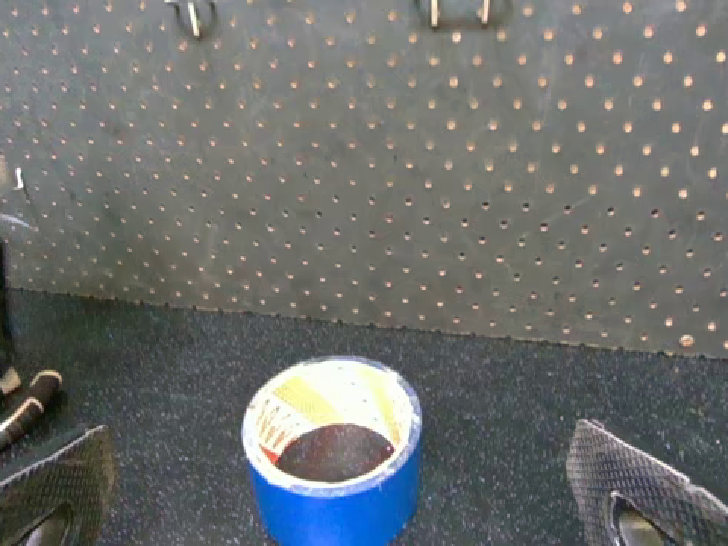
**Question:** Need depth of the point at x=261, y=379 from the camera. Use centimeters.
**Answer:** Approximately 34.3 centimeters

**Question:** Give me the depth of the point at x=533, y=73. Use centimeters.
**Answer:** Approximately 29.6 centimeters

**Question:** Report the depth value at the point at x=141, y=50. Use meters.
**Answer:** Approximately 0.336 meters

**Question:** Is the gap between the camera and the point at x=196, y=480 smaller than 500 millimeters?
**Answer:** Yes

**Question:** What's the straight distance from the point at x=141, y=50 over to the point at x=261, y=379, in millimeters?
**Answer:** Approximately 242 millimeters

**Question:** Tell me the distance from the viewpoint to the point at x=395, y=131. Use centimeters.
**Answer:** Approximately 32.6 centimeters

